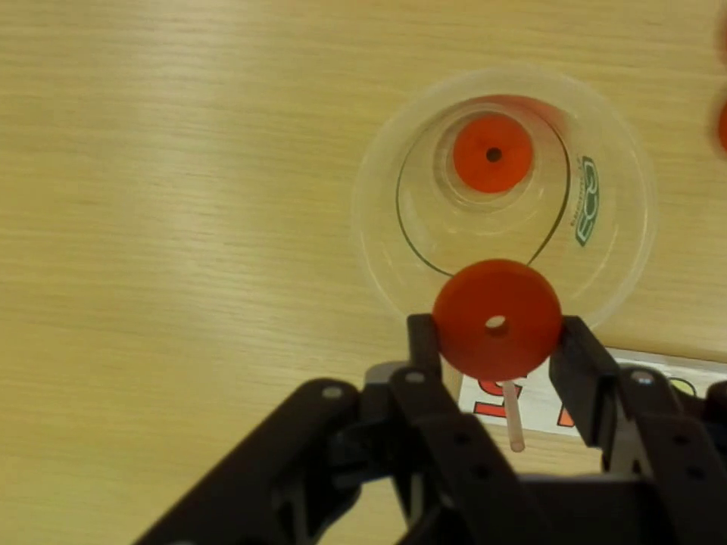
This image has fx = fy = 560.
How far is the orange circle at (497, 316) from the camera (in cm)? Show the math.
Physical size ≈ 3.7 cm
Edges: (485, 261), (511, 378)
Size in pixels = √((511 - 485)² + (378 - 261)²) = 120 px
Distance = focal length · physical size / size in pixels = 560 · 3.7 / 120 = 17.3 cm
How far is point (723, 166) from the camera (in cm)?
26.4
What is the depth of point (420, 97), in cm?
26.4
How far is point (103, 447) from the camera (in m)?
0.36
